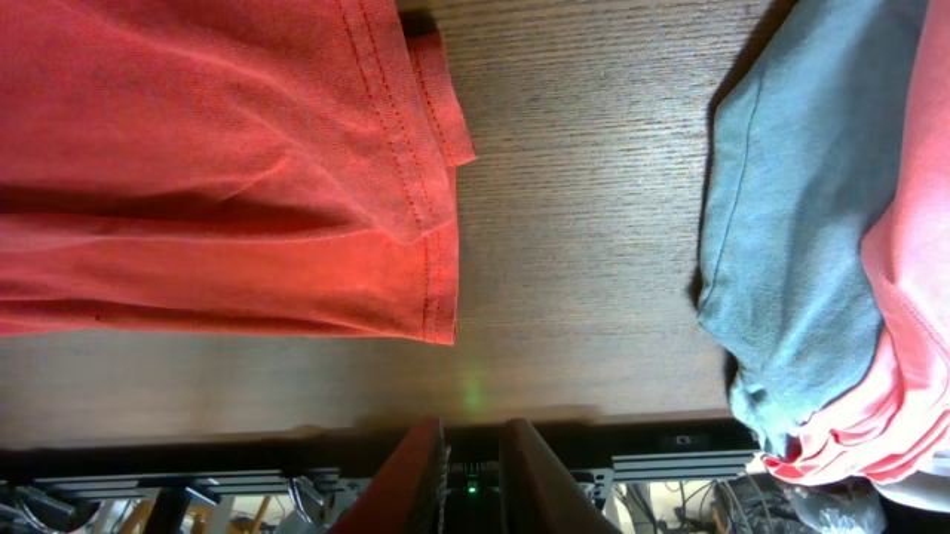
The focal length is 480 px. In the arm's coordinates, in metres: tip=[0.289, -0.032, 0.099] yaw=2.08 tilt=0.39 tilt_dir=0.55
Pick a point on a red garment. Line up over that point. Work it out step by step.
Red garment: at (876, 435)
Where the gripper would land: (468, 158)
Error right in the picture ≈ 0.219 m
Error up in the picture ≈ -0.154 m
Picture right, in the arm's axes = (cos(yaw), sin(yaw)) = (cos(2.08), sin(2.08)) = (-0.487, 0.873)
Picture up, in the arm's axes = (-sin(yaw), cos(yaw)) = (-0.873, -0.487)
Move = error right × picture right + error up × picture up = 0.219 × (-0.487, 0.873) + (-0.154) × (-0.873, -0.487) = (0.028, 0.266) m
Goal = tip + move = (0.289, -0.032) + (0.028, 0.266) = (0.317, 0.234) m
Length of the move = √(0.028² + 0.266²) = 0.267 m
Lined up before the move (within 0.02 m)? 0.267 ≥ 0.02, so no
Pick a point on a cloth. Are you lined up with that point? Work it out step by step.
Cloth: at (235, 146)
Where the gripper would land: (468, 158)
Error right in the picture ≈ -0.081 m
Error up in the picture ≈ 0.001 m
Picture right, in the arm's axes = (cos(yaw), sin(yaw)) = (cos(2.08), sin(2.08)) = (-0.487, 0.873)
Picture up, in the arm's axes = (-sin(yaw), cos(yaw)) = (-0.873, -0.487)
Move = error right × picture right + error up × picture up = -0.081 × (-0.487, 0.873) + 0.001 × (-0.873, -0.487) = (0.039, -0.071) m
Goal = tip + move = (0.289, -0.032) + (0.039, -0.071) = (0.328, -0.103) m
Length of the move = √(0.039² + (-0.071)²) = 0.081 m
Lined up (within 0.02 m)? 0.081 ≥ 0.02, so no
